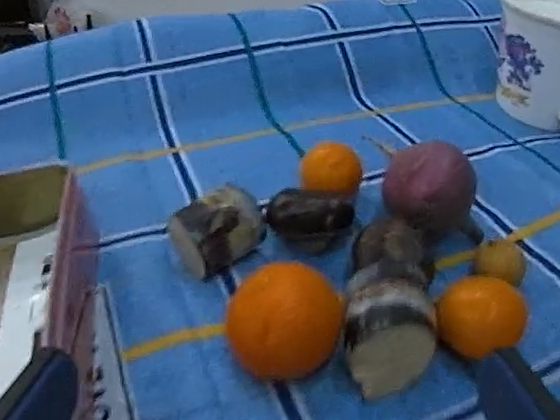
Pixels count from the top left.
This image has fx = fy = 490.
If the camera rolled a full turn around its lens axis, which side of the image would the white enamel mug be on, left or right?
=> Right.
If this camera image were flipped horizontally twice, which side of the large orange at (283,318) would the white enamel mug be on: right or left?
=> Right.
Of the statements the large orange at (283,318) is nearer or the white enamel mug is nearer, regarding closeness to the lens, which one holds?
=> The large orange is nearer.
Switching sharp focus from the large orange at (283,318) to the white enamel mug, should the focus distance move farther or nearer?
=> Farther.
